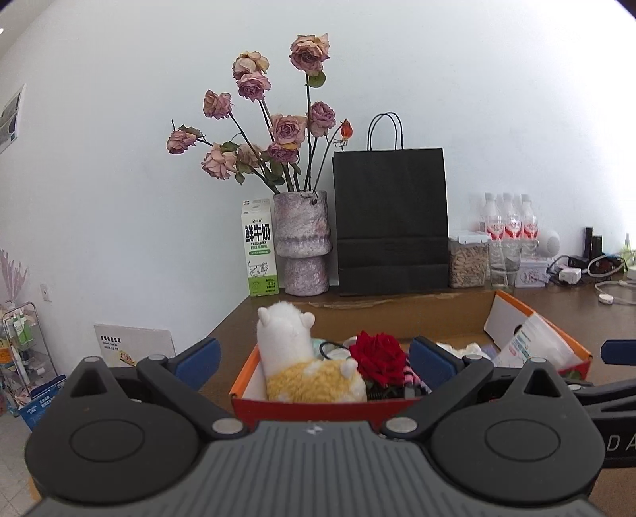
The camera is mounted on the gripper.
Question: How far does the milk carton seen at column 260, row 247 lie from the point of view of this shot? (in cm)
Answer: Around 70.2 cm.

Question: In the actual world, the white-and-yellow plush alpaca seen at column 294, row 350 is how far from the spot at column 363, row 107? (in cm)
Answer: Around 66.8 cm.

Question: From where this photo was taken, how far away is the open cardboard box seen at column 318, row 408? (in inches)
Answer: Around 7.8 in.

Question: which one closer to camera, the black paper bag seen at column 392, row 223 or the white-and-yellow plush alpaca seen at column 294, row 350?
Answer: The white-and-yellow plush alpaca.

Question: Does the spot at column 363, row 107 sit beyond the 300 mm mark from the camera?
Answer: Yep.

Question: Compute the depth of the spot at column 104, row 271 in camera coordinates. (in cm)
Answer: Around 89.8 cm.

